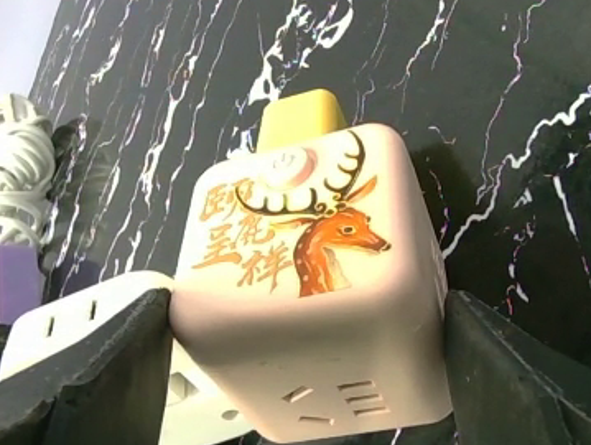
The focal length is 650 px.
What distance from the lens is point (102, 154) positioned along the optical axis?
0.470 metres

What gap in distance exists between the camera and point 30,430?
75mm

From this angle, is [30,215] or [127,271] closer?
[127,271]

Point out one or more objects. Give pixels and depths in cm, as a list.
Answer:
- yellow plug (302, 122): 18.6 cm
- pink cube socket (310, 295): 12.9 cm

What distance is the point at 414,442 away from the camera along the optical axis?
0.189 m

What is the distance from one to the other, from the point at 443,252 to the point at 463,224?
0.011 meters

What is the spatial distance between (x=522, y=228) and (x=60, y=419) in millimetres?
132

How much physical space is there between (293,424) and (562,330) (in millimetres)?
71

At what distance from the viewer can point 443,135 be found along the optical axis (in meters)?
0.205

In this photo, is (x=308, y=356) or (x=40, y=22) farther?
(x=40, y=22)

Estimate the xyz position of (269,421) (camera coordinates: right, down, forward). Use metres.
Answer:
(-0.006, 0.049, 0.158)

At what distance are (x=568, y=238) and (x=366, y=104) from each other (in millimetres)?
101

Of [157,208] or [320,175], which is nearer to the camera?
[320,175]

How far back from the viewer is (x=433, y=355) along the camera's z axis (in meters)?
0.140

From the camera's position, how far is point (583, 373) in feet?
0.301

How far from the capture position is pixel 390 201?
0.137 m

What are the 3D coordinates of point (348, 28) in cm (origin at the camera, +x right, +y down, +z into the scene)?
(2.1, -7.9, 26.1)

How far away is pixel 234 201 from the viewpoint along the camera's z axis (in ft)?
0.510
